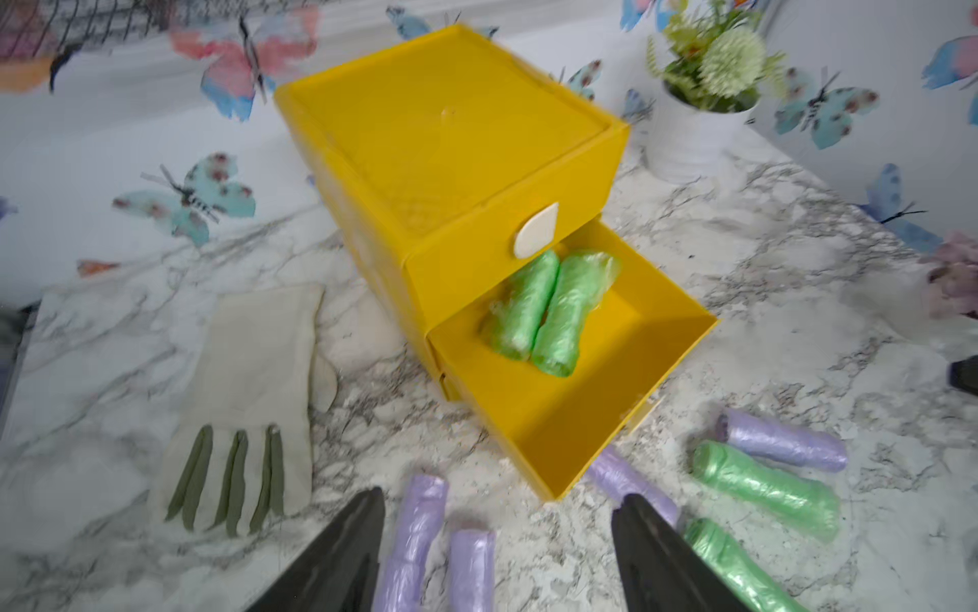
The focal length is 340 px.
If sunlight bounced off a mirror at the green roll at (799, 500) and landed on the smooth yellow plastic chest, which way in the frame would the reflected light travel, left or right? Answer: left
Suppose the image is rotated 180 degrees. Which of the smooth yellow plastic chest or the green roll would end up nearer the bottom edge? Answer: the smooth yellow plastic chest
Suppose the green roll gets nudged to the right in the picture; would it end up more centred? Answer: no
